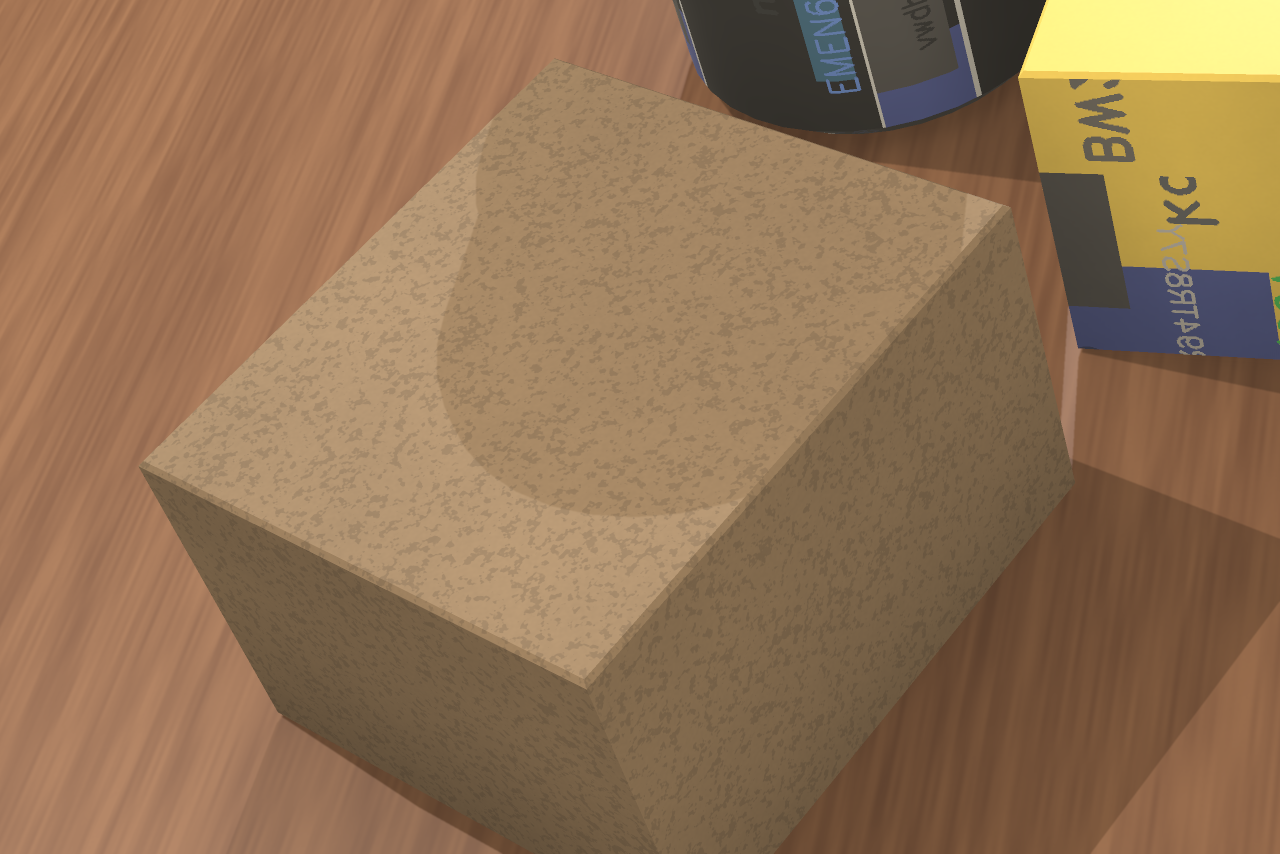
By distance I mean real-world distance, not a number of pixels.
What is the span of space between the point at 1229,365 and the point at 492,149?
126 mm

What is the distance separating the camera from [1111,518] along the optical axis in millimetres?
461

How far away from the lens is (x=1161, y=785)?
1.390 feet

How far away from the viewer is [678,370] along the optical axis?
1.374ft

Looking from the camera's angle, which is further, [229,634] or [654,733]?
[229,634]

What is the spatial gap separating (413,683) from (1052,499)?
110mm

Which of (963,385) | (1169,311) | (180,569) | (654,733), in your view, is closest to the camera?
(654,733)

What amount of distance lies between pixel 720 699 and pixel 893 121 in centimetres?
15.9

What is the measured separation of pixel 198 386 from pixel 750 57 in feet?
0.394

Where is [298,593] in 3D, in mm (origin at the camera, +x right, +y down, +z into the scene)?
(-51, 25, 430)

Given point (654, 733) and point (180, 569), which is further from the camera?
point (180, 569)

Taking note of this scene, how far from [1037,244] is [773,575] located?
125 mm

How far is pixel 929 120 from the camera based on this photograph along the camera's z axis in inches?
21.21

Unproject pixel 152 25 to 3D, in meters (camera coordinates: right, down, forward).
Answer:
(-0.106, -0.087, 0.629)

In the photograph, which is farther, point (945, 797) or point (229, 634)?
point (229, 634)

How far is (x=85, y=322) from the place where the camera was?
564mm

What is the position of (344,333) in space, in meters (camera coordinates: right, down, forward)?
(-0.045, -0.014, 0.444)

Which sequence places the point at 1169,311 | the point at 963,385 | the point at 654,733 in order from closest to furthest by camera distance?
1. the point at 654,733
2. the point at 963,385
3. the point at 1169,311

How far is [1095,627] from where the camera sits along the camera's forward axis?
17.60 inches

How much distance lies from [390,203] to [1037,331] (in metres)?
0.167

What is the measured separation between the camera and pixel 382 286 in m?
0.449

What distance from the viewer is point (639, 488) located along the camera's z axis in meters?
0.404

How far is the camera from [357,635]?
426mm
